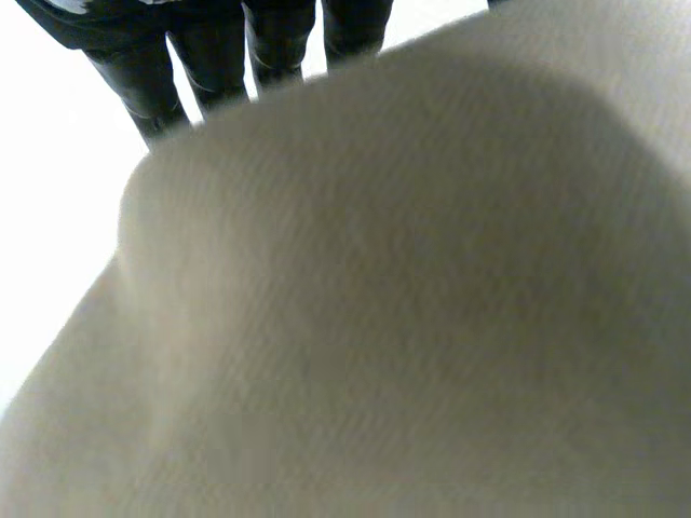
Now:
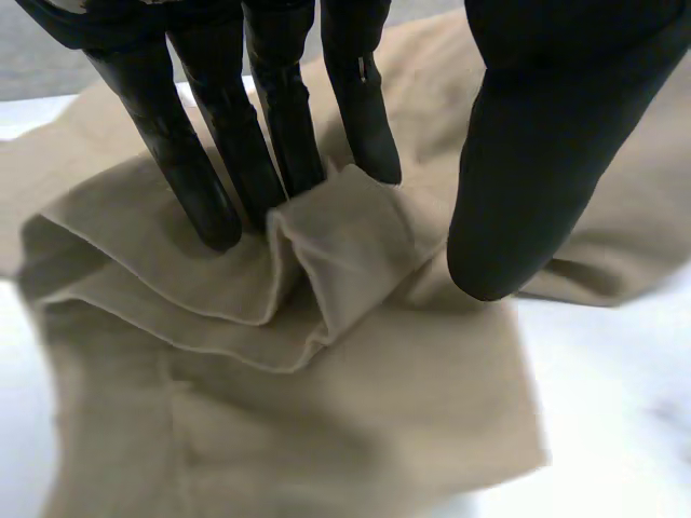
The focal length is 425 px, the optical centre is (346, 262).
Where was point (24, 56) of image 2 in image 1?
out of view
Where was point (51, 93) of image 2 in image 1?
out of view
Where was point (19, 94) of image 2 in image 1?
out of view
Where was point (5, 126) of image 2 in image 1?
out of view
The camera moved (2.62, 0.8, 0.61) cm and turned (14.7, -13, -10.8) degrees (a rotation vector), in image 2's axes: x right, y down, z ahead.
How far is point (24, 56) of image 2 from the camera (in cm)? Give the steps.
Match in image 1: out of view, so can't triangulate
Depth by eye ≈ 52.6 cm
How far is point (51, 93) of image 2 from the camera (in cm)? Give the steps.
Match in image 1: out of view, so can't triangulate
Depth by eye ≈ 55.4 cm
